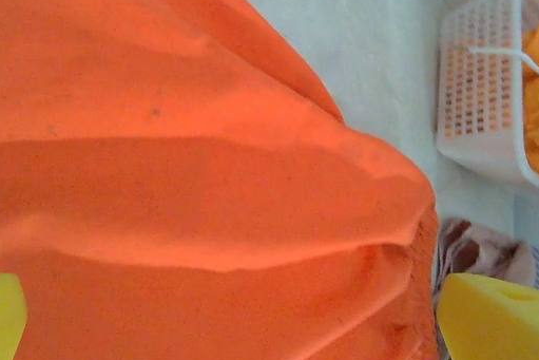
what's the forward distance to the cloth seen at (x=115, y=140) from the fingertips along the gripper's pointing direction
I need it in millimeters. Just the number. 136
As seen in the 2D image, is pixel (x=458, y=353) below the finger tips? yes
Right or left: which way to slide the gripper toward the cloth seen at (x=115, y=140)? left
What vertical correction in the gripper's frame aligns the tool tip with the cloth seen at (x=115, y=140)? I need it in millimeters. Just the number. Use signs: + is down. 28
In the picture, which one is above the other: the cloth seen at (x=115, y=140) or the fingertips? the cloth seen at (x=115, y=140)
